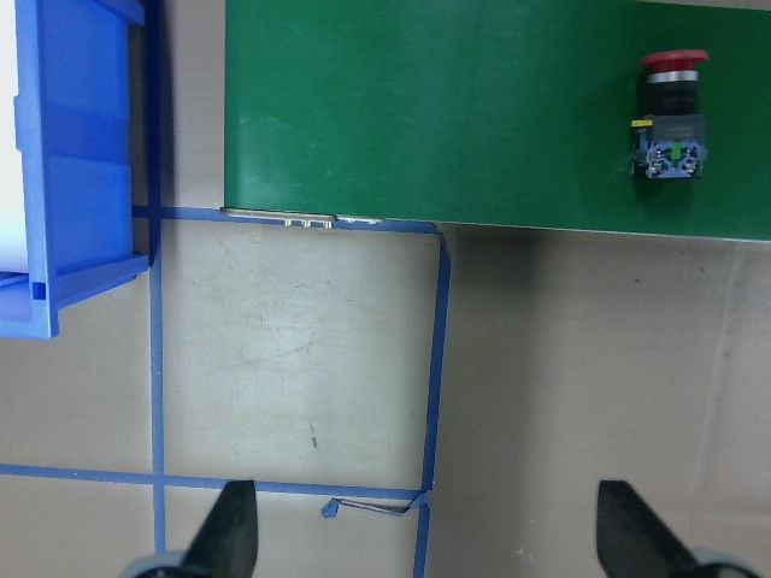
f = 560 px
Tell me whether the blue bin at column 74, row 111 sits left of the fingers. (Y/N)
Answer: Y
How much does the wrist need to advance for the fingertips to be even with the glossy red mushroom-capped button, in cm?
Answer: ~21.4 centimetres
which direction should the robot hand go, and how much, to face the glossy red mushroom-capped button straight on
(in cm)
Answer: 16.2 centimetres right, then 18.0 centimetres up
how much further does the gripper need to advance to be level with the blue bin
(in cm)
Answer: ~21.5 centimetres
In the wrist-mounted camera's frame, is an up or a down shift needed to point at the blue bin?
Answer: up
